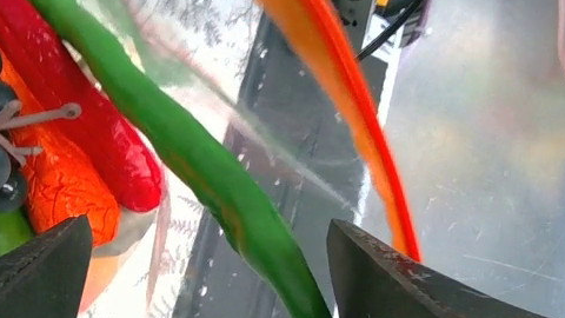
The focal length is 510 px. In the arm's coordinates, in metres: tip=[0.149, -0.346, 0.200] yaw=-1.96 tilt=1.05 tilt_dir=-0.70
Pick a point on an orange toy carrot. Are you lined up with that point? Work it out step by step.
Orange toy carrot: at (67, 191)
Where the gripper would land if lowered vertically: (206, 230)
Gap right in the image ≈ -0.024 m
Gap up in the image ≈ 0.015 m
Image right, in the arm's axes = (cos(yaw), sin(yaw)) = (cos(-1.96), sin(-1.96)) = (-0.379, -0.925)
Image up, in the arm's axes = (-sin(yaw), cos(yaw)) = (0.925, -0.379)
Move = gap right · image right + gap up · image up = -0.024 · (-0.379, -0.925) + 0.015 · (0.925, -0.379) = (0.023, 0.017) m
New position = tip + move = (0.149, -0.346) + (0.023, 0.017) = (0.172, -0.329) m
Distance to move = √(0.023² + 0.017²) = 0.029 m
Lined up (within 0.02 m)? 0.029 ≥ 0.02, so no
